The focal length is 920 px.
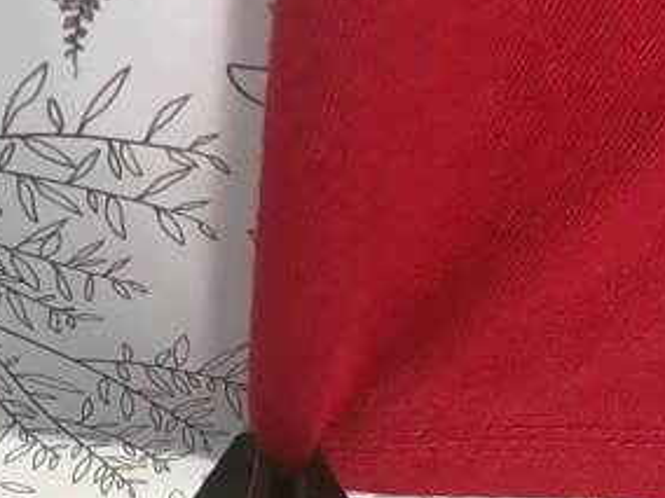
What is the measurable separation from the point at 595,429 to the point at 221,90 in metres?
0.09

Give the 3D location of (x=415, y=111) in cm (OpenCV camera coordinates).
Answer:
(0.9, -1.5, 10.3)

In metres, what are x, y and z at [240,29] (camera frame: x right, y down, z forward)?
(-0.009, -0.022, 0.094)

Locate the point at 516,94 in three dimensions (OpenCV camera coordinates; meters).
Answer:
(0.020, -0.017, 0.104)

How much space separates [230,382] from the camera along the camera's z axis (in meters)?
0.13

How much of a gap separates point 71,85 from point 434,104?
0.04 metres

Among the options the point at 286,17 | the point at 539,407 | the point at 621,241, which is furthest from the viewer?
the point at 539,407

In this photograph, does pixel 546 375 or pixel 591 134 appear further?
pixel 546 375

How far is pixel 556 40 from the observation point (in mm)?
100

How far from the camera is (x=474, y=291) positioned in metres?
0.12

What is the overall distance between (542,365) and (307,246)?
0.04m

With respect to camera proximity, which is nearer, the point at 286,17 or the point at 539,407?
the point at 286,17

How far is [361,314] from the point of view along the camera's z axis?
0.12 m

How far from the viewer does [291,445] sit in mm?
135

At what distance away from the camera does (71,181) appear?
0.10m

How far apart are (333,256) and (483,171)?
20mm

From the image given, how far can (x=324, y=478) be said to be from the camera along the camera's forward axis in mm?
118

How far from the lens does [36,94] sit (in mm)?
95

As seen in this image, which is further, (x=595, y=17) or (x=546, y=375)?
(x=546, y=375)

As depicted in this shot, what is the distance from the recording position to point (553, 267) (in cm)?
12.1

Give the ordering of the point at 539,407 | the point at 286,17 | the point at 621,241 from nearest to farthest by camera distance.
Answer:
the point at 286,17 < the point at 621,241 < the point at 539,407
